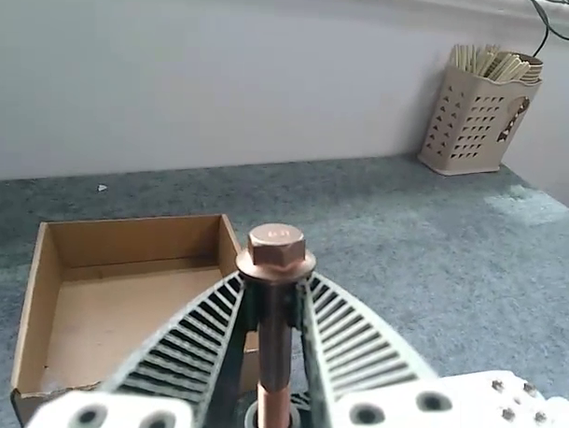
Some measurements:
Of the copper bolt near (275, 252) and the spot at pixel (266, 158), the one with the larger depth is the spot at pixel (266, 158).
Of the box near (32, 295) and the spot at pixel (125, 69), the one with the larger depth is the spot at pixel (125, 69).
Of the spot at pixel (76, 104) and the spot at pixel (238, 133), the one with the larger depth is the spot at pixel (238, 133).
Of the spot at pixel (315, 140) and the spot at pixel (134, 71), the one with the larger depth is the spot at pixel (315, 140).
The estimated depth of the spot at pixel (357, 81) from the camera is 0.59 meters.
